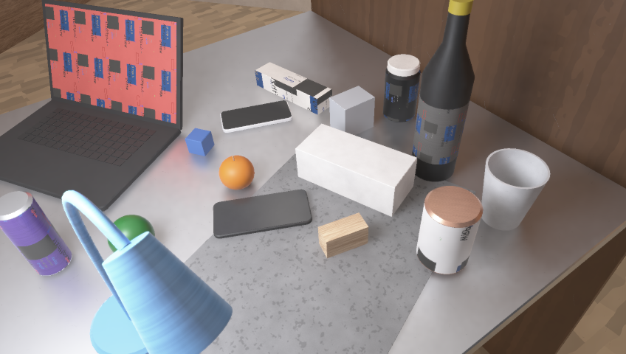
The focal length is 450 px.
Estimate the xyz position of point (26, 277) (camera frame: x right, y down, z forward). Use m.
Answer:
(-0.429, 0.151, 0.672)

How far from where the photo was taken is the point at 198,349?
327 mm

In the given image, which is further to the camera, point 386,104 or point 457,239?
point 386,104

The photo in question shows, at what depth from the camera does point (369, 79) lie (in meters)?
1.025

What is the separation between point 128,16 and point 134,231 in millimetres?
458

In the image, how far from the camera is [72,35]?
0.933 m

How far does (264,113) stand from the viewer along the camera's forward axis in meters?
0.933

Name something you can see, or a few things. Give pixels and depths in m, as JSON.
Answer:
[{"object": "bottle", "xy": [444, 99], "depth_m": 0.657}, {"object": "block", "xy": [199, 141], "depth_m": 0.832}, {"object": "cup", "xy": [506, 198], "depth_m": 0.633}, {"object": "box", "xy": [294, 88], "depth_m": 0.940}]

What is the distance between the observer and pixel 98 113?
3.150ft

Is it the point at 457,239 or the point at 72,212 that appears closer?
the point at 72,212

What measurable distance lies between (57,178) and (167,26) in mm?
343

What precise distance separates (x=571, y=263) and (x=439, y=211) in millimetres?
230

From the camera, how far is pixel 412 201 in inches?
29.14

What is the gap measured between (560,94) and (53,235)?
2.768 ft

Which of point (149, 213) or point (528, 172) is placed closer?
point (528, 172)

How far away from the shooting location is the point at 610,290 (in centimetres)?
144.0

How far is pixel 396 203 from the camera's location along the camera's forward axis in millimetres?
709

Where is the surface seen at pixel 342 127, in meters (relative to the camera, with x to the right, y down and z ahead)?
(0.057, -0.094, 0.857)
